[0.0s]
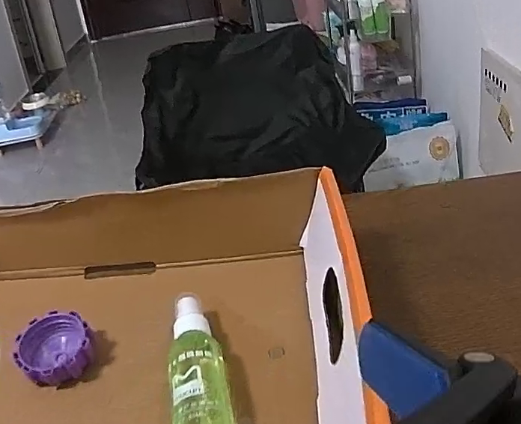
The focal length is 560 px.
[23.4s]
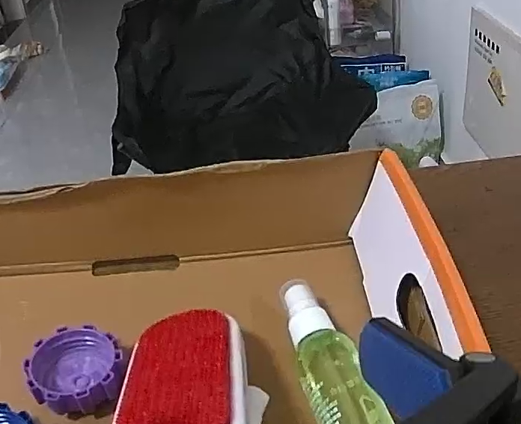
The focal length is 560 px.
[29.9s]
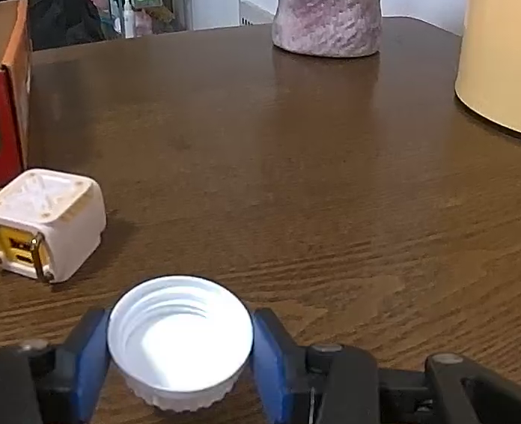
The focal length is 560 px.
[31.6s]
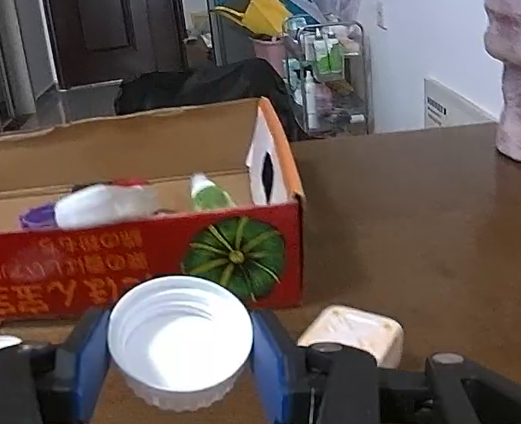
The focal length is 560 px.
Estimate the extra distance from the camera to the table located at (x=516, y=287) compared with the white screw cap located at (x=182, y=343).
19.9 cm.
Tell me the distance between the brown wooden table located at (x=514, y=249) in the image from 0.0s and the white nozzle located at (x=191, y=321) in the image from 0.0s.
24.4 cm.
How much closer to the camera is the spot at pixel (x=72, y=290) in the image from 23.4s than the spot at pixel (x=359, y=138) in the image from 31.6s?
25.0 cm.
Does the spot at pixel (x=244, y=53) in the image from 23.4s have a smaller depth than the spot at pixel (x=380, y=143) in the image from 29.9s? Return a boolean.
False
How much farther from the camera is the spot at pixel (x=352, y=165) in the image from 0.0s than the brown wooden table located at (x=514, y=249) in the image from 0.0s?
82.4 cm.
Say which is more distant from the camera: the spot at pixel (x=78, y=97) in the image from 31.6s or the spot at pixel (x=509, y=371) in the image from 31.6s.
The spot at pixel (x=78, y=97) in the image from 31.6s.
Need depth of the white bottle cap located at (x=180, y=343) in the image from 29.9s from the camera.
12.5 cm.
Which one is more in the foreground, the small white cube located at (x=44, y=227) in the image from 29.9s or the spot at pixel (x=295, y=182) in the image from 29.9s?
The small white cube located at (x=44, y=227) in the image from 29.9s.
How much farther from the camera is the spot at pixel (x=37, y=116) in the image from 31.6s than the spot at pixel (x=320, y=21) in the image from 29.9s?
328.7 cm.
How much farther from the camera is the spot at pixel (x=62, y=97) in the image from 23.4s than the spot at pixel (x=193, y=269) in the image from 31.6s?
208.9 cm.
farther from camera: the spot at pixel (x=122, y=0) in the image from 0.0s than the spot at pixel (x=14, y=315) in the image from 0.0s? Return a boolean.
True
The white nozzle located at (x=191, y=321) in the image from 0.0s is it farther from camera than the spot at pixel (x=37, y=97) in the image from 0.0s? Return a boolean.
False
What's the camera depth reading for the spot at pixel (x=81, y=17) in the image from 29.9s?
140.6 cm.
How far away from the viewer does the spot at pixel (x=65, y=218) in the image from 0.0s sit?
39.8 cm.
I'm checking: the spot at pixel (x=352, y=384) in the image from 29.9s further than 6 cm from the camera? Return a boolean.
True
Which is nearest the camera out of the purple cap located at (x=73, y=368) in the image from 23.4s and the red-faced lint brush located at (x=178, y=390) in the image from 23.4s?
The red-faced lint brush.
